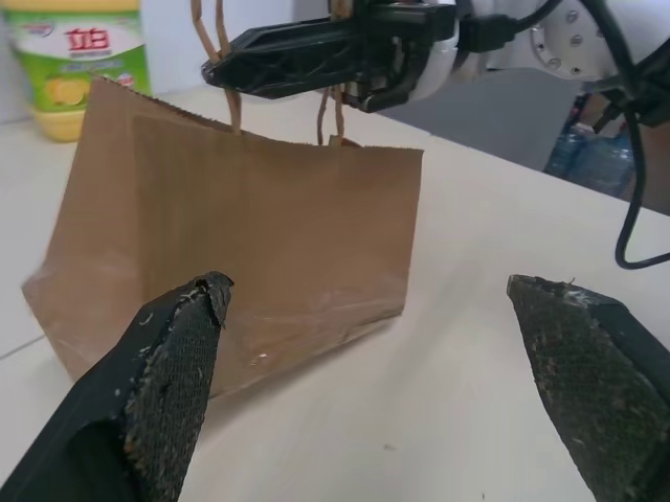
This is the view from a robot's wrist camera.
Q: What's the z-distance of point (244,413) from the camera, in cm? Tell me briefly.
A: Point (244,413) has a depth from the camera of 24.4 cm.
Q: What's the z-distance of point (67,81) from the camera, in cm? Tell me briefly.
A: Point (67,81) has a depth from the camera of 47.4 cm.
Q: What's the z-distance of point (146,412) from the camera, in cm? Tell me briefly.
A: Point (146,412) has a depth from the camera of 6.0 cm.
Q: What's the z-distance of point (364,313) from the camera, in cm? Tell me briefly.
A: Point (364,313) has a depth from the camera of 25.2 cm.
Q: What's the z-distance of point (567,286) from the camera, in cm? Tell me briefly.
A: Point (567,286) has a depth from the camera of 8.4 cm.
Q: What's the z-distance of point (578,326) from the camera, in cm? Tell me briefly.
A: Point (578,326) has a depth from the camera of 7.5 cm.
